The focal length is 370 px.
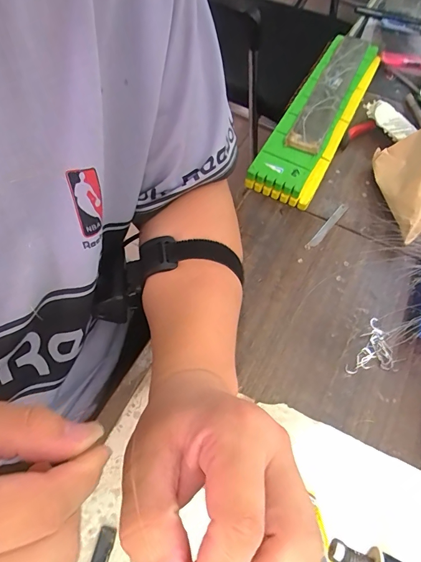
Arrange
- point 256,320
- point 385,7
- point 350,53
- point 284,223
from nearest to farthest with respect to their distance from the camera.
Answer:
point 256,320
point 284,223
point 350,53
point 385,7

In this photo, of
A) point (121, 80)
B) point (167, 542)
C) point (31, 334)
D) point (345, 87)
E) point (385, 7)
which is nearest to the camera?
point (167, 542)

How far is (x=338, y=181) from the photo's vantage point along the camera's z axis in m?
0.47

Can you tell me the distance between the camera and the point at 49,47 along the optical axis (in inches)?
7.96

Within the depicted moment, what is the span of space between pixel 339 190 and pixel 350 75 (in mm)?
195

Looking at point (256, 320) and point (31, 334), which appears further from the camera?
point (256, 320)

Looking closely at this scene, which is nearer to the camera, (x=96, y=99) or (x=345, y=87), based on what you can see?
(x=96, y=99)

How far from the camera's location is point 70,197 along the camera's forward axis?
0.846 feet

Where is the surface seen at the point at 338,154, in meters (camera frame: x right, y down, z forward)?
(0.172, -0.170, 0.499)

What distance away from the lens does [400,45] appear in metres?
0.63

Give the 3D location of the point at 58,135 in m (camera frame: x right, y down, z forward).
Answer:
(-0.095, -0.092, 0.234)

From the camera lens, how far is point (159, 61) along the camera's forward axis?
25.0cm

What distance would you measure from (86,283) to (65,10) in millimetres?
178

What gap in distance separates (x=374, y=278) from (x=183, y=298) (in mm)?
221

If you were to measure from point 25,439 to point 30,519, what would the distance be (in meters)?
0.04

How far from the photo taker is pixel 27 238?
0.26m

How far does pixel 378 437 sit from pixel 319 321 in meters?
0.11

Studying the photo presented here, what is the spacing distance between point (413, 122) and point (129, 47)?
44.9cm

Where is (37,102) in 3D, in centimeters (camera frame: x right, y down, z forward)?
(-10.0, -10.3, 21.4)

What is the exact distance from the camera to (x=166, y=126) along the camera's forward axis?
11.33 inches

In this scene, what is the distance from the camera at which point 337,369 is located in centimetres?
34.5

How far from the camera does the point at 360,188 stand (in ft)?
1.52
